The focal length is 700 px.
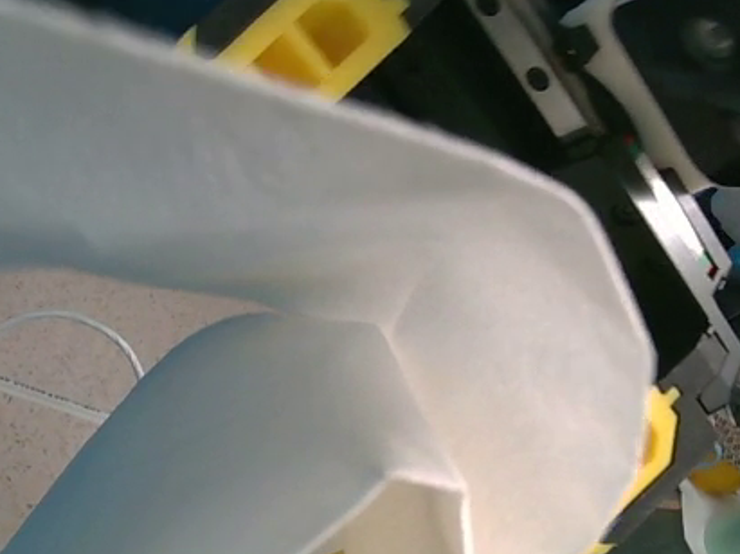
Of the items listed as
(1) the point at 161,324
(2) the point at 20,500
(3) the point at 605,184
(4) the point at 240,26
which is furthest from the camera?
(1) the point at 161,324

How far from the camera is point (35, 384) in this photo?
609 millimetres

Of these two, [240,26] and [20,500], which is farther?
[20,500]

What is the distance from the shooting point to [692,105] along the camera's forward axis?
133mm

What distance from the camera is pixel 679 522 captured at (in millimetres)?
909

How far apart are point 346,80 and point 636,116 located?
6.9 cm

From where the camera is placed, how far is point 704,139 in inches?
5.42

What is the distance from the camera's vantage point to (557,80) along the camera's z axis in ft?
0.51

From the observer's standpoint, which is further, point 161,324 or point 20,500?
point 161,324

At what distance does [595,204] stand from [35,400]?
0.57 meters

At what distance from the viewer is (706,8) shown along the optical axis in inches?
4.46

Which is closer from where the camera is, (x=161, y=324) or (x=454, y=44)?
(x=454, y=44)

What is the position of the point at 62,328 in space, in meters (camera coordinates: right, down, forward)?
(-0.292, 0.049, 0.665)

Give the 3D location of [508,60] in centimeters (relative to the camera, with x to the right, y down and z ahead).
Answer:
(3.0, -4.7, 15.7)

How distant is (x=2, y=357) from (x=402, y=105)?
564 mm

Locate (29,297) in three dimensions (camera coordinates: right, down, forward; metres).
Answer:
(-0.326, 0.020, 0.672)

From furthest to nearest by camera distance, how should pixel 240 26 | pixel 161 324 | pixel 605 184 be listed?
pixel 161 324
pixel 605 184
pixel 240 26

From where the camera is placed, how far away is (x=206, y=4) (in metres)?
0.77

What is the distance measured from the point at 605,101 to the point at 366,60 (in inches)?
2.37

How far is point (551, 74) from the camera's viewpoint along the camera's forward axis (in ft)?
0.51

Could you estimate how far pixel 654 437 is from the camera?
157mm

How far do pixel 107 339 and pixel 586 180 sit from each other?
612mm

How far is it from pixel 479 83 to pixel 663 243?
0.06 m
